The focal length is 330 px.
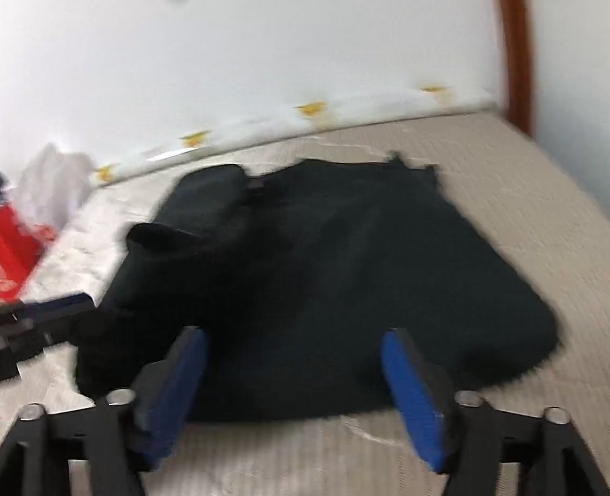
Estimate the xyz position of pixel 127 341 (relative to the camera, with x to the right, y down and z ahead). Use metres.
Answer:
(-0.133, 0.071, 0.218)

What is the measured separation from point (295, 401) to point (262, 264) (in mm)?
145

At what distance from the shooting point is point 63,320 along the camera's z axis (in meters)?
0.187

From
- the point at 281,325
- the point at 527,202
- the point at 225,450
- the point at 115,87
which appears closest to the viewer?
the point at 225,450

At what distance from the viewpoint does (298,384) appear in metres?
0.244

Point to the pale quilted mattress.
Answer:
[581,269]

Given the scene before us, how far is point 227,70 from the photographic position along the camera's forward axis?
0.583m

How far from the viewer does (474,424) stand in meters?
0.066

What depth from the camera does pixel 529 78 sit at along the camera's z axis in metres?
0.501

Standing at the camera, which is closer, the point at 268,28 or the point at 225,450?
the point at 225,450

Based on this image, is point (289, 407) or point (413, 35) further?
point (413, 35)

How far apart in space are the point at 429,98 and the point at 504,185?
27.2 cm

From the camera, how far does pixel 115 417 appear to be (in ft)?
0.215

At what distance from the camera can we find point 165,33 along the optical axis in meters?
0.524

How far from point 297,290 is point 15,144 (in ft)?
3.085

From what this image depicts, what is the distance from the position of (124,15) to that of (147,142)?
308 mm

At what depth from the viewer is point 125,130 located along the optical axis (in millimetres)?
652

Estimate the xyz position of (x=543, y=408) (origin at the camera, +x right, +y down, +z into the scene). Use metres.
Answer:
(0.188, 0.124, 0.185)
